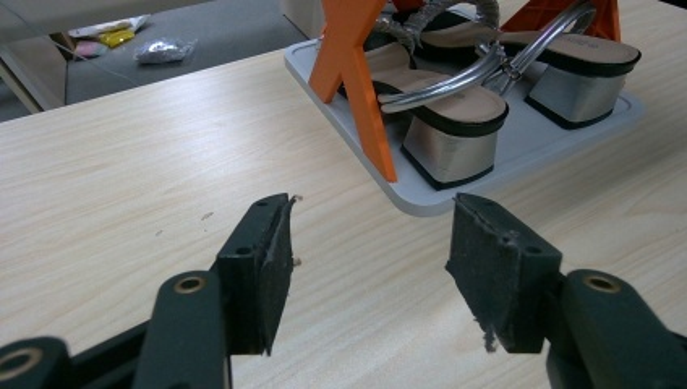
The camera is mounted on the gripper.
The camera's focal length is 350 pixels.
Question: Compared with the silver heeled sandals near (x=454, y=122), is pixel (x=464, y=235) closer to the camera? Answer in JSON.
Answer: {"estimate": true}

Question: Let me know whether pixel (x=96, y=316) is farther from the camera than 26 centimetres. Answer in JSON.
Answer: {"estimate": false}

